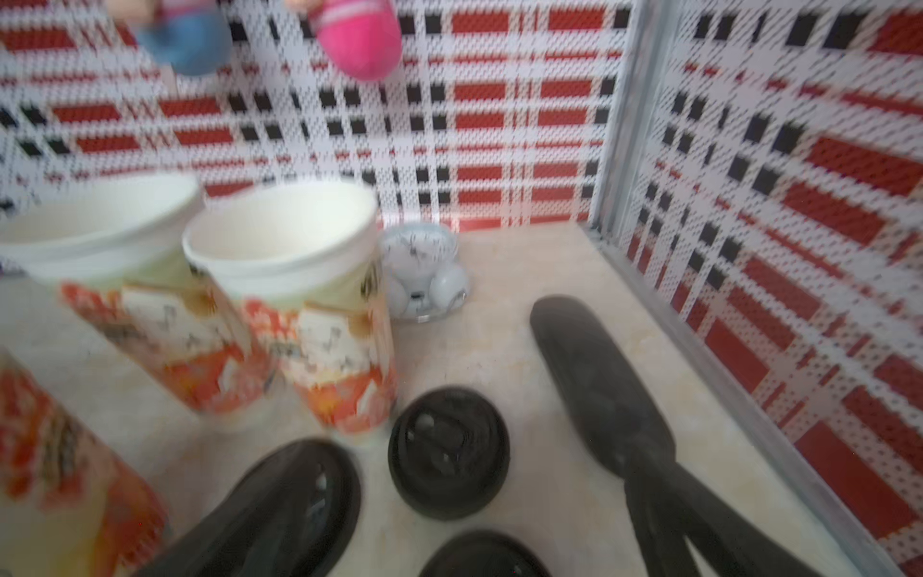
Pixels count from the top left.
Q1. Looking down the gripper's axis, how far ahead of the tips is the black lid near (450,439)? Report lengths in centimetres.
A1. 10.0

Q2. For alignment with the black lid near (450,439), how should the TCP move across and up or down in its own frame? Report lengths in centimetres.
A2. 1.2 left / 11.1 down

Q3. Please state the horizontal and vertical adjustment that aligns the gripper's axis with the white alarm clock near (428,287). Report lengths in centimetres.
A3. 4.0 left / 6.5 down

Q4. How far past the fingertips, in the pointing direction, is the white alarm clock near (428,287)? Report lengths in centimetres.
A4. 23.6

